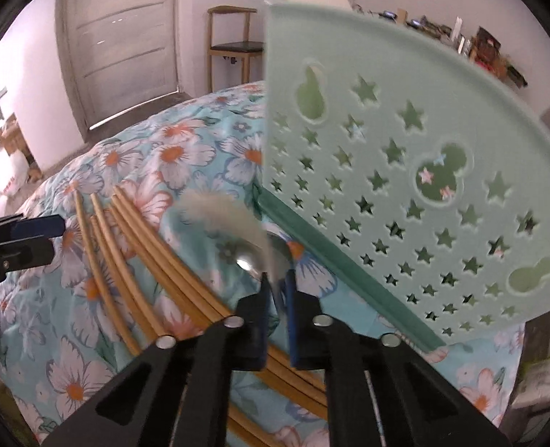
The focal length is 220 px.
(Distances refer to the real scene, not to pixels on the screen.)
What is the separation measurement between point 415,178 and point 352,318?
8.7 cm

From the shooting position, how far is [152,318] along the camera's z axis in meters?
0.101

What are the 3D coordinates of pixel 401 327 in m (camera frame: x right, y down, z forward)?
(0.081, 0.066, 0.114)

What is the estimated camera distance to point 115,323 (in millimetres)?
94

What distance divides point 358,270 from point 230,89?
13.08 inches

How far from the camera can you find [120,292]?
0.106m

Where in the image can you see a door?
[123, 48]

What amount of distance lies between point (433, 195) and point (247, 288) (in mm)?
103

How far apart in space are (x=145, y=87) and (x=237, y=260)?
1773 mm

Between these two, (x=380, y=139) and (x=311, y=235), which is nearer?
(x=380, y=139)

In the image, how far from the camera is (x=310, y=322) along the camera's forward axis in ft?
0.258

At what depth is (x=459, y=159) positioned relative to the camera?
0.172 ft

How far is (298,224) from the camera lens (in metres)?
0.146

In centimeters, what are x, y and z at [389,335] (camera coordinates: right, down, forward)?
(4.1, 4.1, 6.6)

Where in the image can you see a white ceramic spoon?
(224, 217)

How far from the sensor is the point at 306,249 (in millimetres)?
143

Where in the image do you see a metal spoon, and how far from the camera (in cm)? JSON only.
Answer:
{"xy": [278, 254], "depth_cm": 12.6}

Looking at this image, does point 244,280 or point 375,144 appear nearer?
point 375,144

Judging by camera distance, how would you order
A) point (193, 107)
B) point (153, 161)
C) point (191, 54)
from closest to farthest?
point (153, 161) → point (193, 107) → point (191, 54)

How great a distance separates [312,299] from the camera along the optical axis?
0.304ft
